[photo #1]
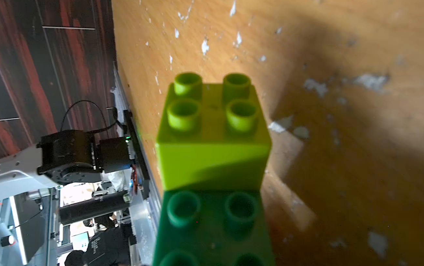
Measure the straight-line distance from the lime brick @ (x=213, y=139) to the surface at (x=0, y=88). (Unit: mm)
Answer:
765 mm
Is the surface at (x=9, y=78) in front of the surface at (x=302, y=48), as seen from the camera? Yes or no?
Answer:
no
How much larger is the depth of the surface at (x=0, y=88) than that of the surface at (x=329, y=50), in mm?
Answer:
503 mm
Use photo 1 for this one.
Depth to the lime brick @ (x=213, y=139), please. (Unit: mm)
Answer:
67 mm
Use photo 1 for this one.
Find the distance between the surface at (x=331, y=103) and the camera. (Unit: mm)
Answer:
66 mm
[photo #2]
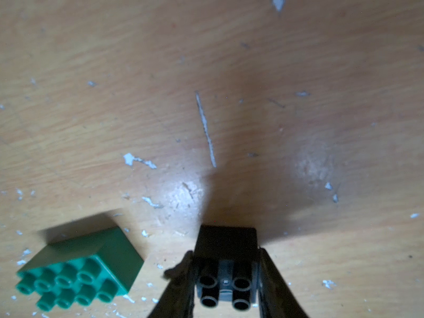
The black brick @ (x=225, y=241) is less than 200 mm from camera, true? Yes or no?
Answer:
yes
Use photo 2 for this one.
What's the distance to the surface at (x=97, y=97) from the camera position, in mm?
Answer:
80 mm
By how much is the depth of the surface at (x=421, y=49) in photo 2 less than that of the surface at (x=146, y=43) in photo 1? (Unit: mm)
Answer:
201 mm
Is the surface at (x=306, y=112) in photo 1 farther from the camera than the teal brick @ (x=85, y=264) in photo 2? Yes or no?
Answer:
no
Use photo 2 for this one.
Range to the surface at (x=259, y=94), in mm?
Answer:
69 mm
